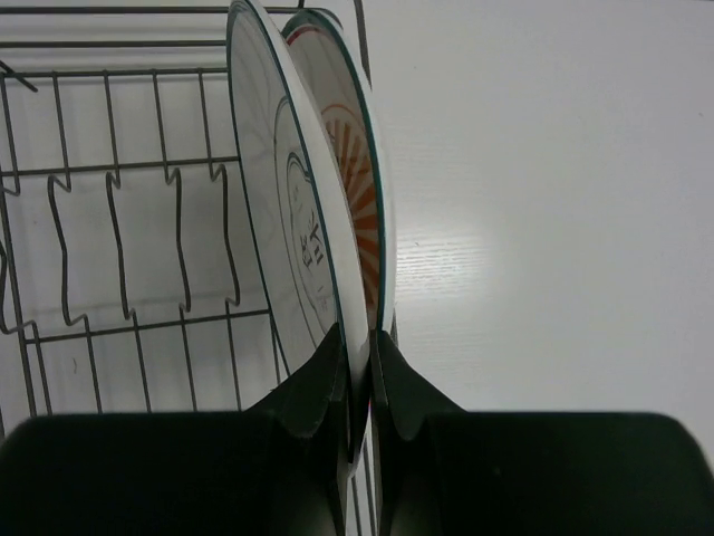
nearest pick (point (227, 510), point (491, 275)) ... point (227, 510)
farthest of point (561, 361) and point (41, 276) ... point (561, 361)
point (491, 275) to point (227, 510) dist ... 0.359 m
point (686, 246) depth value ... 0.412 m
